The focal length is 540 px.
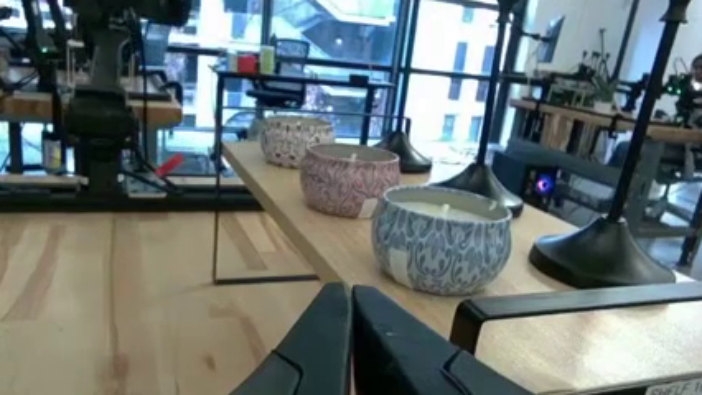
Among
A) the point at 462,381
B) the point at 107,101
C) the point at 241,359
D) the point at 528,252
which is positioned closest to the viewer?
the point at 462,381

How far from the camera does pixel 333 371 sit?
0.225 feet

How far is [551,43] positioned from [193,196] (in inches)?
170.05

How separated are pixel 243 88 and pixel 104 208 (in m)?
3.408

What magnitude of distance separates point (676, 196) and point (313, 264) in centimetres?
384.6

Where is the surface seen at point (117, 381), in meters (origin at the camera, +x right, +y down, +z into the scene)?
(-0.168, 0.132, 0.367)

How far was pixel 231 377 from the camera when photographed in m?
0.392

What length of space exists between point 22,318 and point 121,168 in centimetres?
33.0

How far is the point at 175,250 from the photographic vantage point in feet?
1.975

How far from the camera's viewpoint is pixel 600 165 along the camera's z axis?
11.166 feet

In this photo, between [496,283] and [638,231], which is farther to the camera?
[638,231]

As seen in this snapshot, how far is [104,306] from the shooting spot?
46.0 centimetres

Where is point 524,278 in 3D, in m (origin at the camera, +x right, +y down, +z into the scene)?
(0.086, 0.041, 0.271)

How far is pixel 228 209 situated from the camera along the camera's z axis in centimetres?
76.0

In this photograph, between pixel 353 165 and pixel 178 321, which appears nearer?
pixel 353 165

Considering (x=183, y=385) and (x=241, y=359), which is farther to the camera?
(x=241, y=359)

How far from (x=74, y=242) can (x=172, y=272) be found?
13.3 centimetres

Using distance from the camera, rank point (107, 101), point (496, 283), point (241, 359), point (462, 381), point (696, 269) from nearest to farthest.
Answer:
point (462, 381) < point (496, 283) < point (241, 359) < point (107, 101) < point (696, 269)

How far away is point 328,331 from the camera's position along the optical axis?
0.267 ft

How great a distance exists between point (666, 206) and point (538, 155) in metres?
0.815

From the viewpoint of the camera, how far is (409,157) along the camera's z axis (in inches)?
18.65

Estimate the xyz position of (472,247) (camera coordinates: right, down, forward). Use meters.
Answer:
(0.049, 0.021, 0.223)

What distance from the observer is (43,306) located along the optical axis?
445mm
